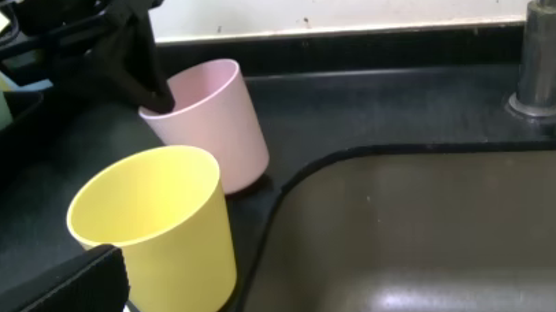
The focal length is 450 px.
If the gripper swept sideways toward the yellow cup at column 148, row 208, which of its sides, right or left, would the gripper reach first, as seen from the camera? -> right
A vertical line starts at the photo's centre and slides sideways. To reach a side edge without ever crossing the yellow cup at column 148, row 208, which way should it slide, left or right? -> right
